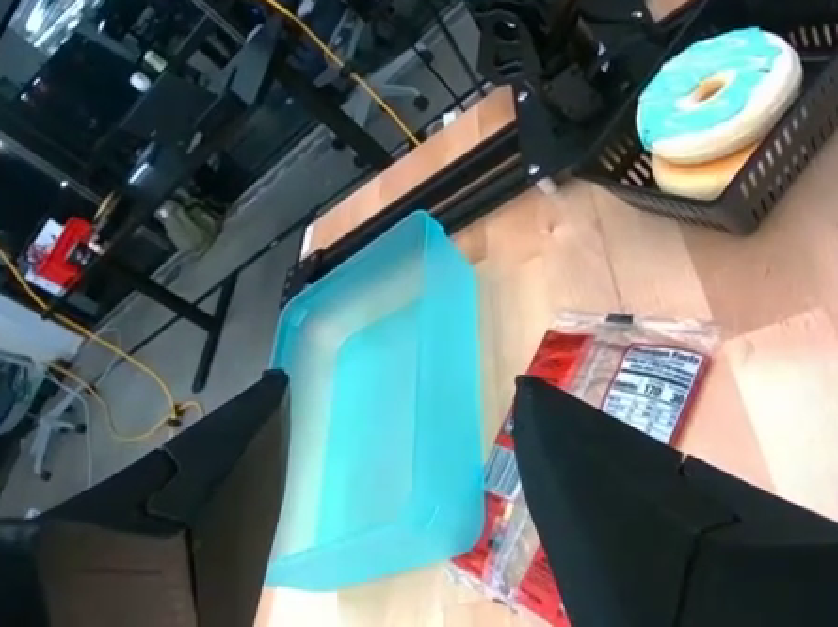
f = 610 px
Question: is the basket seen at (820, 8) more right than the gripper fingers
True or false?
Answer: true

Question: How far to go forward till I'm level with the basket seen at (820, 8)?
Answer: 11.3 in

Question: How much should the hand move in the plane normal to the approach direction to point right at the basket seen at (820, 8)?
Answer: 10.4 in to the right, 3.6 in up

